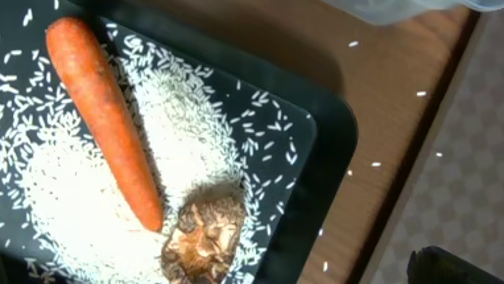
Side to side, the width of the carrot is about 0.9 inches.
